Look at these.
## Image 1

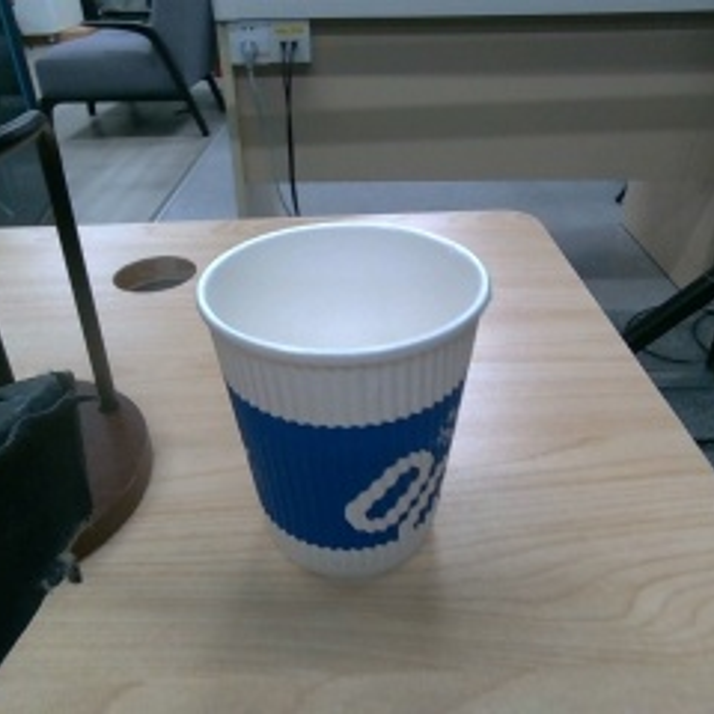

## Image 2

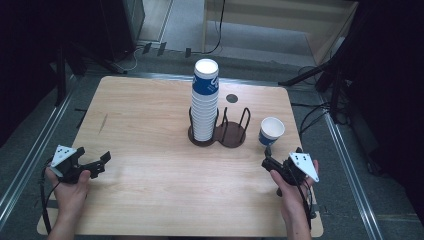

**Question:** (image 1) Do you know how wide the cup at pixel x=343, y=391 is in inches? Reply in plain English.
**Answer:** That'd be about 2.6 inches.

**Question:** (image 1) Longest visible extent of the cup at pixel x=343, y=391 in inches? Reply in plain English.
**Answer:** I'd put the cup at pixel x=343, y=391 at 4.2 inches.

